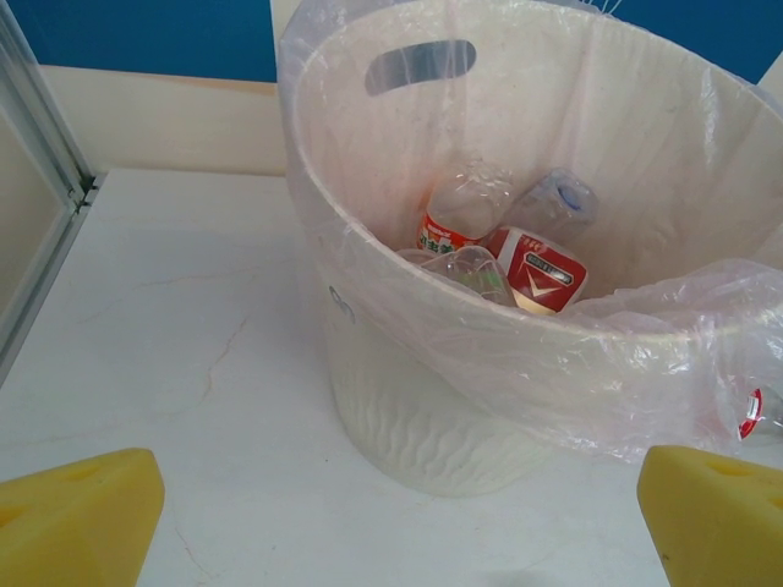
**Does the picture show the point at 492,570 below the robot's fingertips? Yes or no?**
Yes.

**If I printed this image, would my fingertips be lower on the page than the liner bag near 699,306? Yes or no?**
Yes.

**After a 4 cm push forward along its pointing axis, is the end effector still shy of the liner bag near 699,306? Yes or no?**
yes

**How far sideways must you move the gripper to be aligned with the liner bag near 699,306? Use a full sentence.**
The left/right gap between the gripper fingers and the liner bag near 699,306 measures 10.9 cm to the right.

